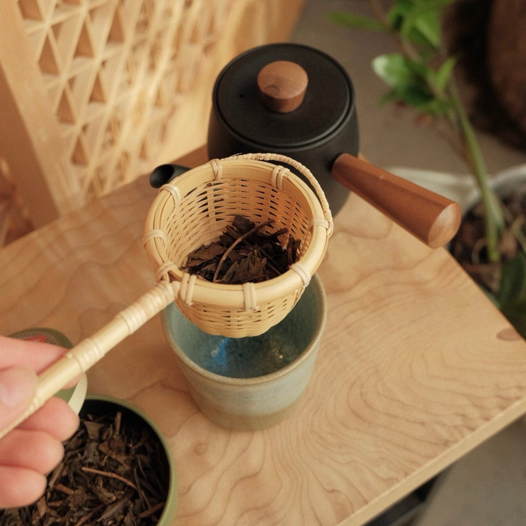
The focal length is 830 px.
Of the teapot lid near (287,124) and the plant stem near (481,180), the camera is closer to the teapot lid.
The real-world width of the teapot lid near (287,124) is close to 8.1cm.
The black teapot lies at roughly 46.1cm from the camera.
